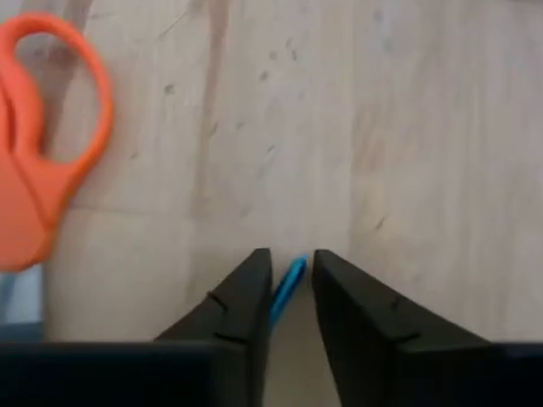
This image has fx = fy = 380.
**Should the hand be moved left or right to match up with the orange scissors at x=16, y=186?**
left

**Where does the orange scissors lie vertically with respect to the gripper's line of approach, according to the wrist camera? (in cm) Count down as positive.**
-2.5

